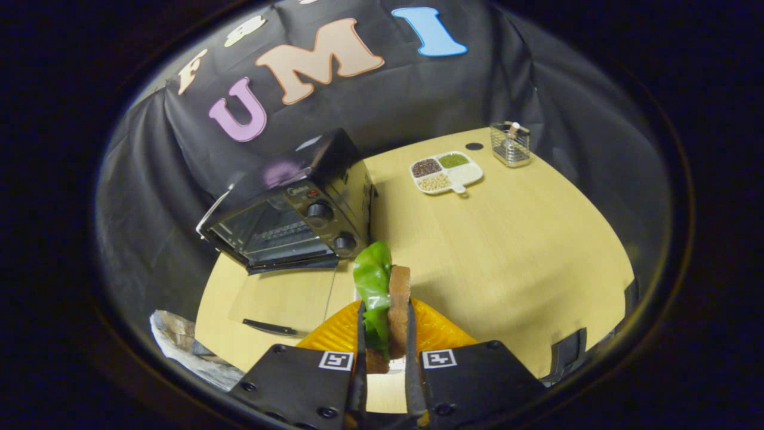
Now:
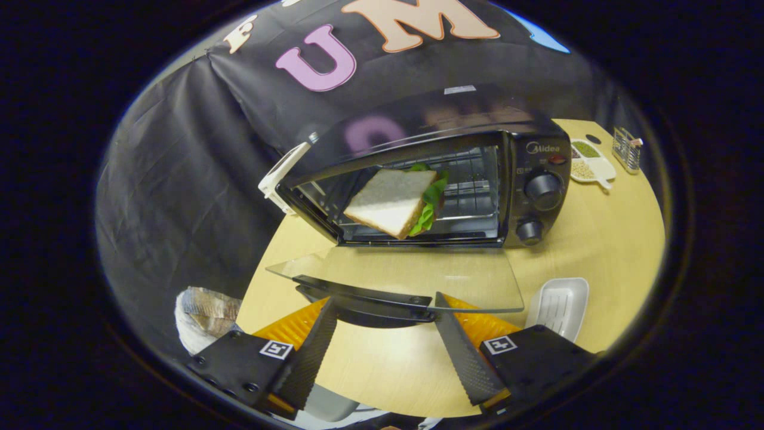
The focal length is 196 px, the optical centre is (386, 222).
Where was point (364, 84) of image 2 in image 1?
[274, 134]
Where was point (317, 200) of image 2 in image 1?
[226, 238]
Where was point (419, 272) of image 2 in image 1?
[292, 284]
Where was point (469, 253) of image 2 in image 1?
[322, 267]
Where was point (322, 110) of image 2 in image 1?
[244, 158]
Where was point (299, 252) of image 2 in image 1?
[227, 279]
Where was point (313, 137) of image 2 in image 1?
[231, 186]
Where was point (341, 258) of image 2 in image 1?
[249, 280]
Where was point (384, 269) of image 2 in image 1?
[272, 285]
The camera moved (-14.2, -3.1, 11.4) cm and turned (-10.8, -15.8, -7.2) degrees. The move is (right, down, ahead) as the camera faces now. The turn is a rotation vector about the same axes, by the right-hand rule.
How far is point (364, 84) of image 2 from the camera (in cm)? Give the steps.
Match in image 1: (274, 134)
Lens distortion: too large to triangulate
Depth: about 47.5 cm
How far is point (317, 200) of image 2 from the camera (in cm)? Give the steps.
Match in image 1: (226, 238)
Lens distortion: too large to triangulate
Depth: about 27.4 cm
